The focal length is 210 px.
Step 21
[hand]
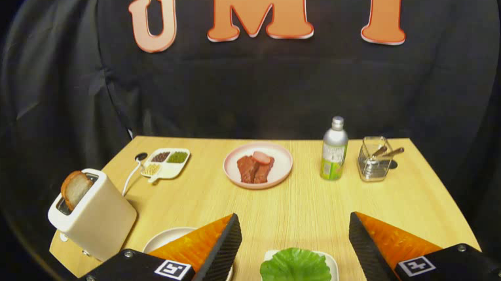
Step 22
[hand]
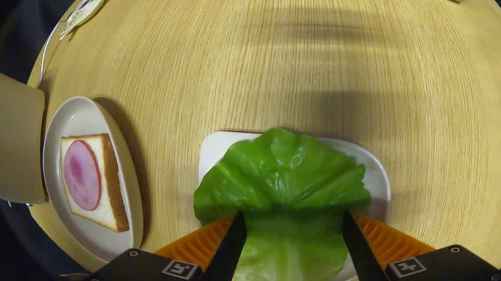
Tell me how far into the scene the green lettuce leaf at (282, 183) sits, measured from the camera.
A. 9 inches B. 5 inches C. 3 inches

B

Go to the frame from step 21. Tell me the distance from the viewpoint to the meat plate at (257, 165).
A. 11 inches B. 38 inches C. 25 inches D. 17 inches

C

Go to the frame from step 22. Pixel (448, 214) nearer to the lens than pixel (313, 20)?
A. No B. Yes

B

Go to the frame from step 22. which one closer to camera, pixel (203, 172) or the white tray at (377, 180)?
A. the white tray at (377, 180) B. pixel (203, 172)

A

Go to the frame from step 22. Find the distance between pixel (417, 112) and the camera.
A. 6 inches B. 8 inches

A

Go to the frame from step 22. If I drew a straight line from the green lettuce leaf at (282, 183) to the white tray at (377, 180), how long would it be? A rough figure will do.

3 inches

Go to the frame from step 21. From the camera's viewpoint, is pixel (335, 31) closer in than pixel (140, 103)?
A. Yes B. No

A

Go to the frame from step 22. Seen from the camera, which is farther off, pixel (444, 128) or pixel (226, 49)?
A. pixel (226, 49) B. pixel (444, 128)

A

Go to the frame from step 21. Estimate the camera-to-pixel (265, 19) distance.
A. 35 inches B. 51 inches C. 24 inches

C

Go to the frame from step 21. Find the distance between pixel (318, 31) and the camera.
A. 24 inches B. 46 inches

A

